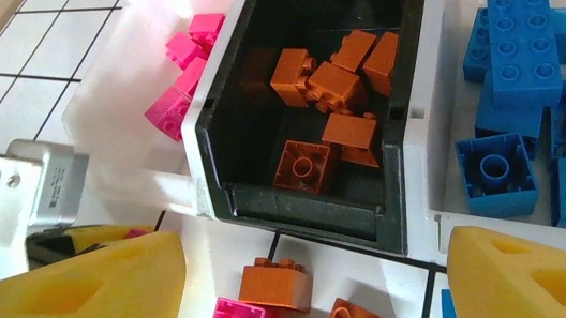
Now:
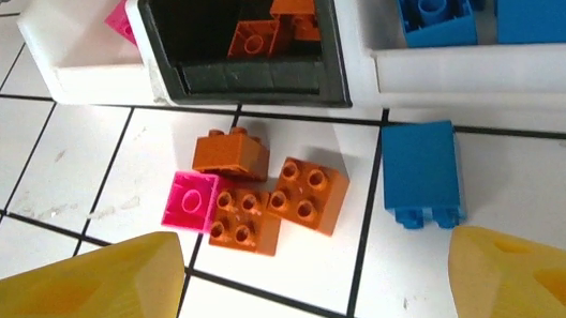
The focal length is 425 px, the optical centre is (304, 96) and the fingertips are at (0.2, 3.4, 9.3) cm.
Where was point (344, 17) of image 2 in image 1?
[413, 184]
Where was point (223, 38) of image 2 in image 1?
[264, 145]
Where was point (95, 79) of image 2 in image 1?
[134, 182]
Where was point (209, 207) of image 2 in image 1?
out of view
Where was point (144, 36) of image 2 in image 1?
[197, 157]
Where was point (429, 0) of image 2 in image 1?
[491, 163]
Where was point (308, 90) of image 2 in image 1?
[364, 235]
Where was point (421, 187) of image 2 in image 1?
out of view
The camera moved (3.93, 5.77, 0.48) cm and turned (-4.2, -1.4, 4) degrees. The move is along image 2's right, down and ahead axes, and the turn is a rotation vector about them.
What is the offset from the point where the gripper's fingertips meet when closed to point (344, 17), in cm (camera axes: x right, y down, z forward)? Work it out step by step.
Match in image 1: (413, 184)
Lens distortion: small
Without the rotation = (413, 184) rotated by (4.2, 1.4, -4) degrees = (428, 144)
Disparity in y = 144 − 17 = 127 px
Pixels from centre = 144 − 96 = 48 px
Depth = (focal length × move down − pixels from centre × move ahead) ÷ disparity = (425 × 5.77 − 48 × 0.48) ÷ 127 = (2452.25 − 23.04) ÷ 127 = 2429.21 ÷ 127 = 19.1 cm
Right of the camera = (x − centre x) × depth ÷ focal length = (344 − 304) × 19.1 ÷ 425 = 1.8 cm
Down from the camera = (y − centre y) × depth ÷ focal length = (17 − 96) × 19.1 ÷ 425 = -3.6 cm
From the fingertips = (right, down, depth) − fingertips = (1.8, -3.6, 19.1) − (0.2, 3.4, 9.3) = (1.6, -7.0, 9.8) cm
Between the fingers? no
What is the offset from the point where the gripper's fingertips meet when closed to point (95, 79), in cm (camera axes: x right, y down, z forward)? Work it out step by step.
Match in image 1: (134, 182)
Lens distortion: small
Without the rotation = (134, 182) rotated by (4.2, 1.4, -4) degrees = (153, 160)
Disparity in y = 160 − 79 = 81 px
Pixels from centre = 160 − 96 = 64 px
Depth = (focal length × move down − pixels from centre × move ahead) ÷ disparity = (425 × 5.77 − 64 × 0.48) ÷ 81 = (2452.25 − 30.72) ÷ 81 = 2421.53 ÷ 81 = 29.9 cm
Right of the camera = (x − centre x) × depth ÷ focal length = (95 − 304) × 29.9 ÷ 425 = -14.7 cm
Down from the camera = (y − centre y) × depth ÷ focal length = (79 − 96) × 29.9 ÷ 425 = -1.2 cm
From the fingertips = (right, down, depth) − fingertips = (-14.7, -1.2, 29.9) − (0.2, 3.4, 9.3) = (-14.9, -4.6, 20.6) cm
Between the fingers? no
